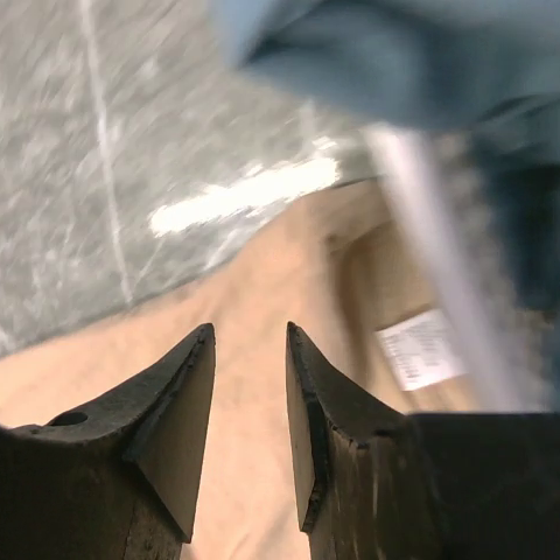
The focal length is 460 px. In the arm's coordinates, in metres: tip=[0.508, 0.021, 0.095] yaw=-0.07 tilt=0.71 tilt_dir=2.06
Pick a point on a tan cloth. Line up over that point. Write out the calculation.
Tan cloth: at (329, 268)
Spot straight below the gripper: (325, 273)
Gap right in the picture ≈ 0.002 m
Gap up in the picture ≈ 0.002 m
Picture right, in the arm's axes = (cos(yaw), sin(yaw)) = (cos(-0.07), sin(-0.07)) = (0.998, -0.070)
Picture up, in the arm's axes = (-sin(yaw), cos(yaw)) = (0.070, 0.998)
Move = gap right × picture right + gap up × picture up = 0.002 × (0.998, -0.070) + 0.002 × (0.070, 0.998) = (0.002, 0.002) m
New position = tip + move = (0.508, 0.021) + (0.002, 0.002) = (0.510, 0.023) m
Length of the move = √(0.002² + 0.002²) = 0.003 m
Already lined up (within 0.02 m)? 0.003 < 0.02, so yes
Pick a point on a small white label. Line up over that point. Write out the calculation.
Small white label: at (417, 347)
Spot straight below the gripper: (325, 273)
Gap right in the picture ≈ 0.044 m
Gap up in the picture ≈ -0.031 m
Picture right, in the arm's axes = (cos(yaw), sin(yaw)) = (cos(-0.07), sin(-0.07)) = (0.998, -0.070)
Picture up, in the arm's axes = (-sin(yaw), cos(yaw)) = (0.070, 0.998)
Move = gap right × picture right + gap up × picture up = 0.044 × (0.998, -0.070) + (-0.031) × (0.070, 0.998) = (0.042, -0.034) m
New position = tip + move = (0.508, 0.021) + (0.042, -0.034) = (0.550, -0.013) m
Length of the move = √(0.042² + (-0.034)²) = 0.054 m
Already lined up (within 0.02 m)? 0.054 ≥ 0.02, so no
